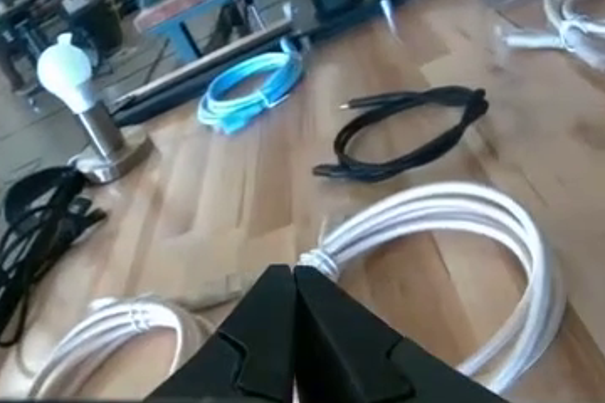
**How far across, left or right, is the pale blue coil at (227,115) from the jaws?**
left 3.1 centimetres

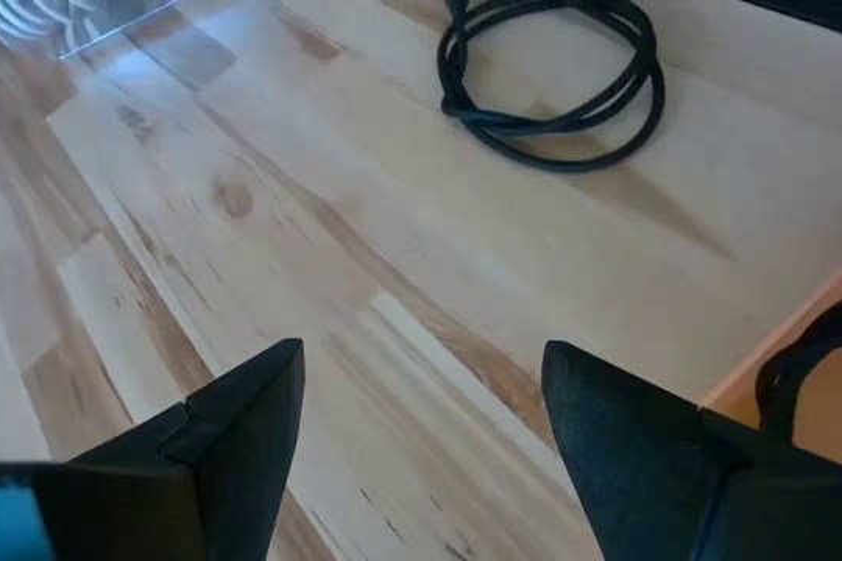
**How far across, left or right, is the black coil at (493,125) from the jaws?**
right 4.3 centimetres

